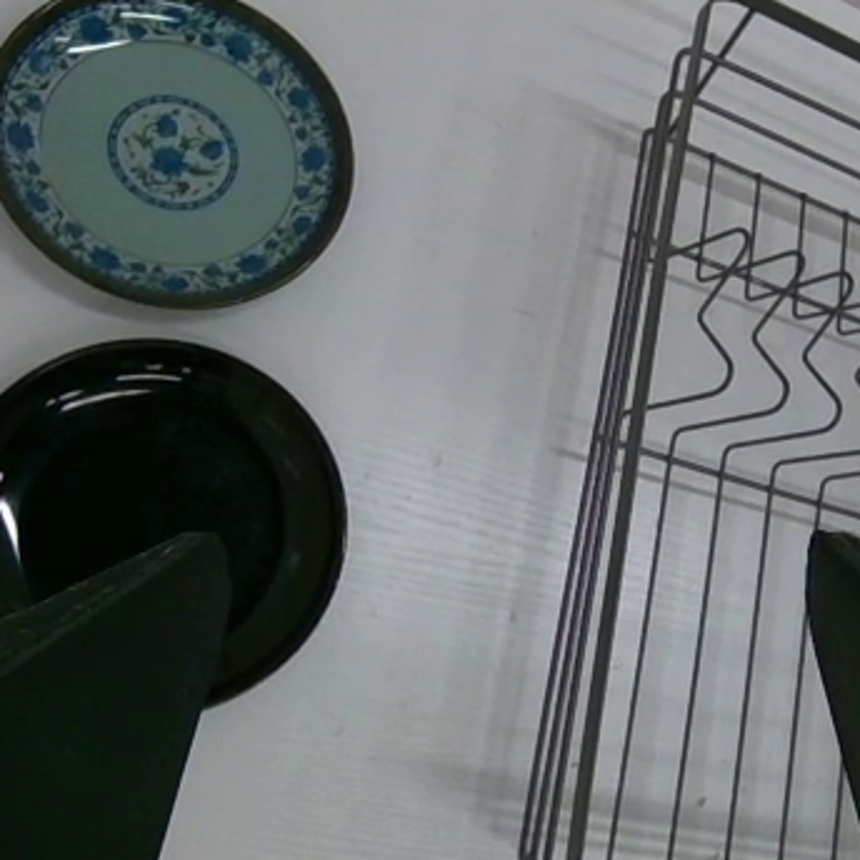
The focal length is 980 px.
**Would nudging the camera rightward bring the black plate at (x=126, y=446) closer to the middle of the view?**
no

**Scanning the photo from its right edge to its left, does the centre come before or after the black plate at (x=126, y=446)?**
before

